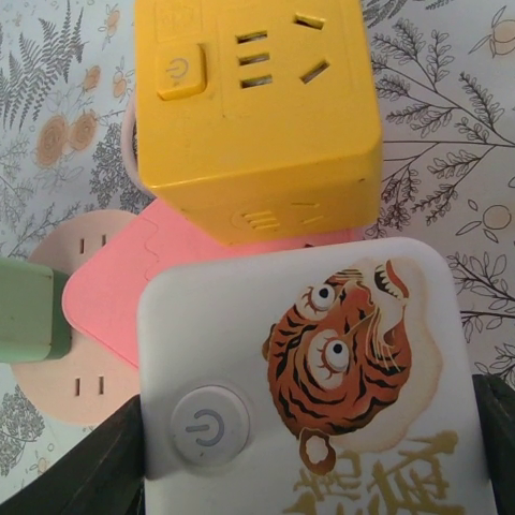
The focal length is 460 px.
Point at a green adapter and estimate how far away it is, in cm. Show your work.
Pixel: (13, 329)
Edge pixels: (3, 362), (6, 258)
Apparent size = sqrt((6 - 3)^2 + (362 - 258)^2) = 104 px
Real size: about 4.2 cm
Depth = focal length * real size / apparent size = 460 * 4.2 / 104 = 18.6 cm
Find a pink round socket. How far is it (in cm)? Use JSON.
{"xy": [76, 386], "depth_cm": 20.7}
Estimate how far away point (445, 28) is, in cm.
18.1
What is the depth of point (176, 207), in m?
0.123
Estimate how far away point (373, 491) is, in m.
0.073
